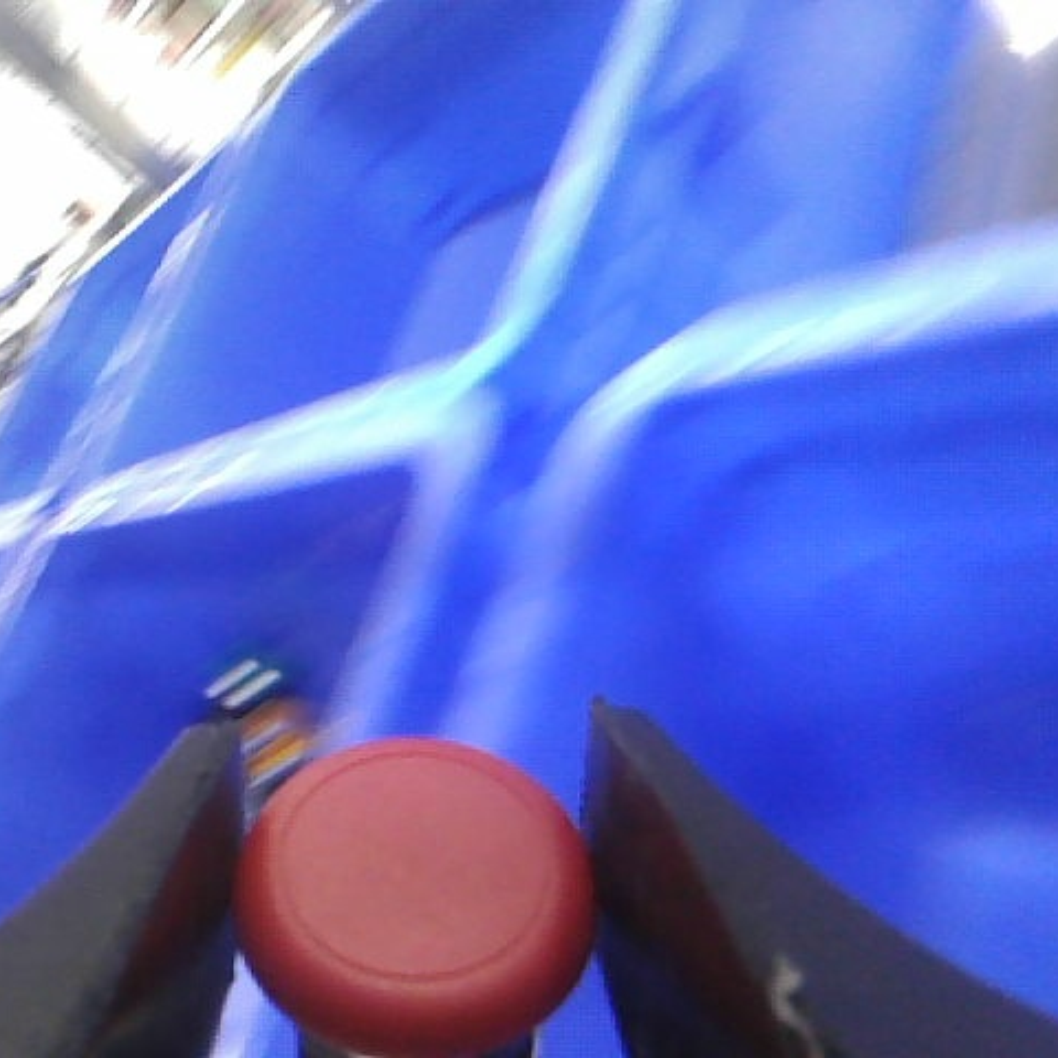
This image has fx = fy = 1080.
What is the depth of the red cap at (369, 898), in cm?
9.7
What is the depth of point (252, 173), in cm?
72.2
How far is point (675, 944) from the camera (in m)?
0.085
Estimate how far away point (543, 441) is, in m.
0.306
